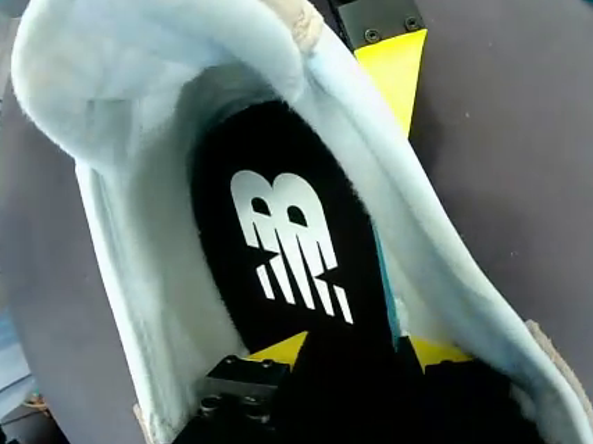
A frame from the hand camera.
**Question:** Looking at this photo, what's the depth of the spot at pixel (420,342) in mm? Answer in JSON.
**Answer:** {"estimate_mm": 79}

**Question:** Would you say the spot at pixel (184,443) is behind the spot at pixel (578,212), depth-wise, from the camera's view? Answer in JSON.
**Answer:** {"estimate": false}

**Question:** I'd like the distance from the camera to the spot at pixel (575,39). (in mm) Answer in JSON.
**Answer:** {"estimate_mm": 97}

